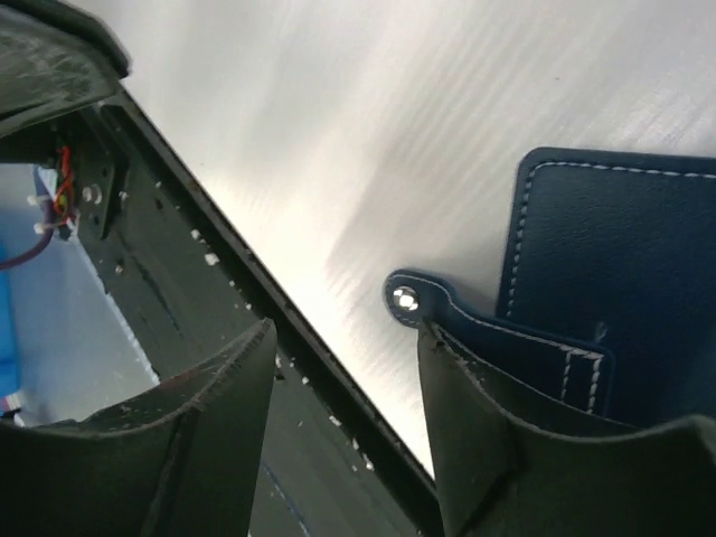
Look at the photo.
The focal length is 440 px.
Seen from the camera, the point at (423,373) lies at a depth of 6 inches.
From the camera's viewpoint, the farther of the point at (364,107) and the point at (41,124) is the point at (41,124).
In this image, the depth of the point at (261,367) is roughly 5 inches.
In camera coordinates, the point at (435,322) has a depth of 6 inches.
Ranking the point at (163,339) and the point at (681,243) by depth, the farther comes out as the point at (163,339).
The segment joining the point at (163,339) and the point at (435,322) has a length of 8 inches.
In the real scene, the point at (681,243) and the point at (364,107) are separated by 4 inches, point to point.
